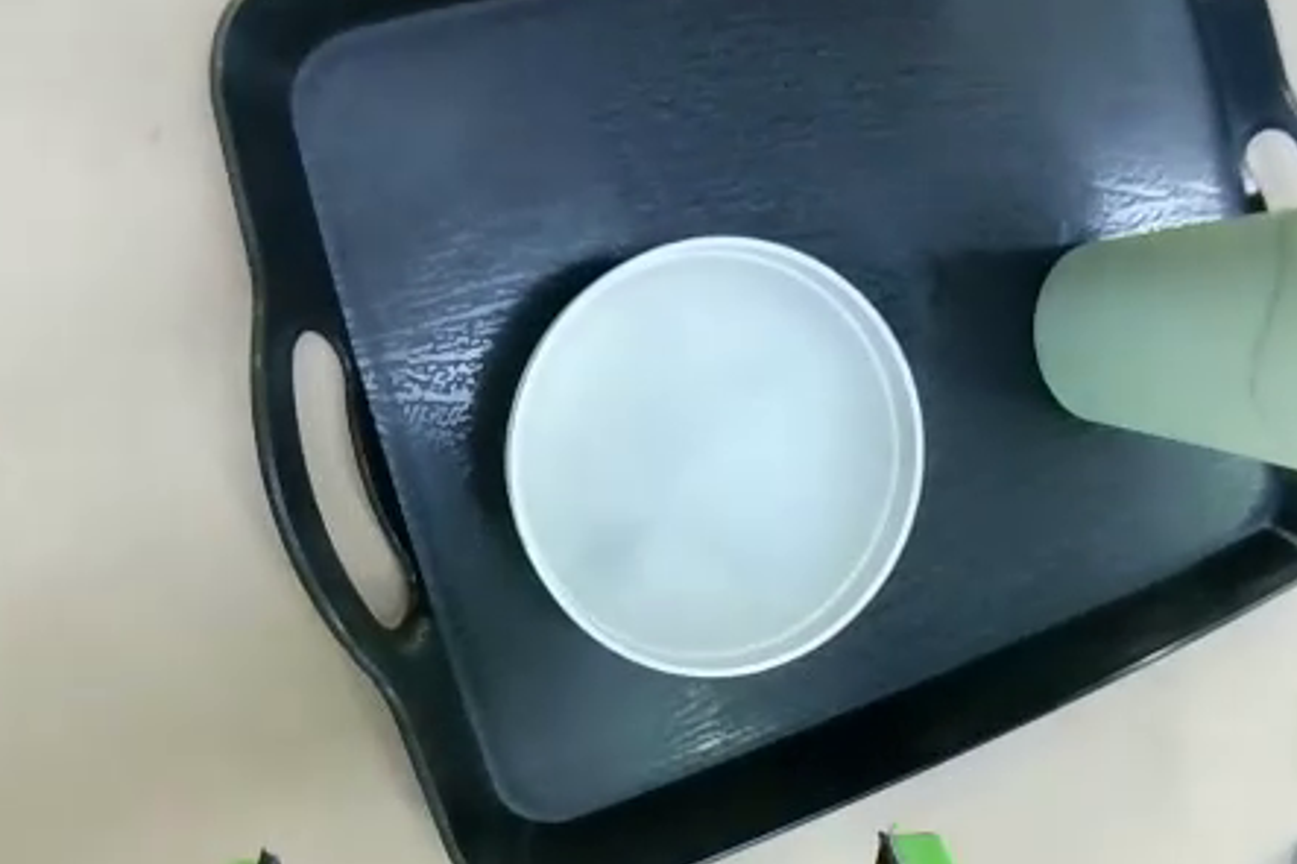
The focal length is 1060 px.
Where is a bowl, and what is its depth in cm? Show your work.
Location: (712, 499)
Endpoints: (714, 238), (714, 678)
Apparent size = 678 - 238 = 440 px
Physical size: about 11.4 cm
Distance from the camera = focal length * physical size / apparent size = 1060 * 11.4 / 440 = 27.5 cm
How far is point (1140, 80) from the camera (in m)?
0.353
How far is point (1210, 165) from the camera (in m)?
0.371
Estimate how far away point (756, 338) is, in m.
0.279
